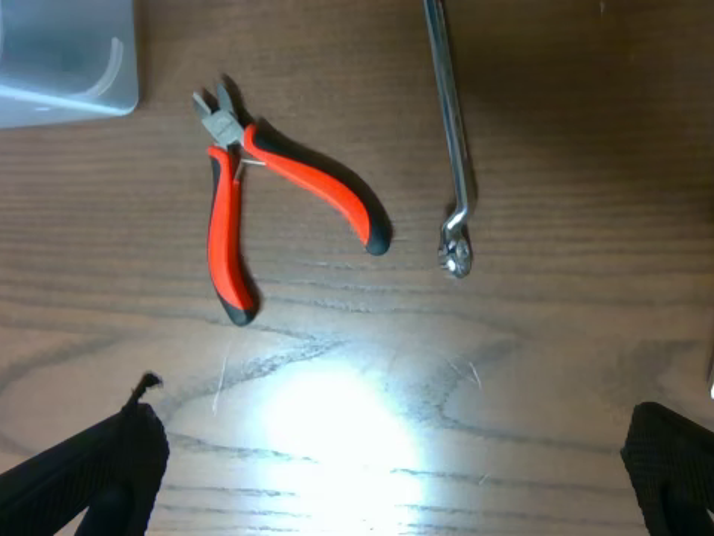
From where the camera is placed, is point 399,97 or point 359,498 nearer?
point 399,97

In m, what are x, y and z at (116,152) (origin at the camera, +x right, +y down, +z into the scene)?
(-0.114, -0.055, 0.237)

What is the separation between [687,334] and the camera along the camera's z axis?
0.674 feet

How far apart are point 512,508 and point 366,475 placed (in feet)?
0.237

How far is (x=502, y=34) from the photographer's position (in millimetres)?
204

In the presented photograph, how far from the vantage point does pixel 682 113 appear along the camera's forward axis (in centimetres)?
19.6

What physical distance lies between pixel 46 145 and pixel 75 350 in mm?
102

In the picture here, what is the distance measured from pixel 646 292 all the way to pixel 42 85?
248mm

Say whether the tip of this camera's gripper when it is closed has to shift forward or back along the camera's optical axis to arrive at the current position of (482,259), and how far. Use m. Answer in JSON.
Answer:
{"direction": "forward", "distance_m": 0.122}

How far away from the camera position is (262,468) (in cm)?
24.6

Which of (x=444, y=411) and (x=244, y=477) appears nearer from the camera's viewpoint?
(x=444, y=411)

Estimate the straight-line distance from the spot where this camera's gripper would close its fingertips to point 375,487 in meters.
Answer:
0.161

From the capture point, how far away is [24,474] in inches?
2.68

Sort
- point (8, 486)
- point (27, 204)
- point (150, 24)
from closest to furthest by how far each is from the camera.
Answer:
point (8, 486) → point (150, 24) → point (27, 204)

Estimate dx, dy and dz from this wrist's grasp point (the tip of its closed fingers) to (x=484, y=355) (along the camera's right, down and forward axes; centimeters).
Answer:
(5.3, 0.6, 12.7)

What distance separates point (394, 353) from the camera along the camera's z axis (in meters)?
0.228

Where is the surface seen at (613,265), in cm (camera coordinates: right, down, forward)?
(11.5, -0.1, 20.7)

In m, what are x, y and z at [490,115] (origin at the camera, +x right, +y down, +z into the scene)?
(0.059, -0.067, 0.208)

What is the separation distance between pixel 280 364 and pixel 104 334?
0.298 ft

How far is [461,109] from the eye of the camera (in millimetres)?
210

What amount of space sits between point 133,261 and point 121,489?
0.177 meters

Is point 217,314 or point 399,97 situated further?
point 217,314

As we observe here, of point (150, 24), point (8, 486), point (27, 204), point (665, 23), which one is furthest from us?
point (27, 204)

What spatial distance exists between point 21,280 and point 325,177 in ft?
0.547

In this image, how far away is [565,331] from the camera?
214 millimetres

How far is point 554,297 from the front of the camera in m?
0.213

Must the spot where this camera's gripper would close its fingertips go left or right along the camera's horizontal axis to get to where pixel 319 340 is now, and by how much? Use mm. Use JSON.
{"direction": "left", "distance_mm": 24}
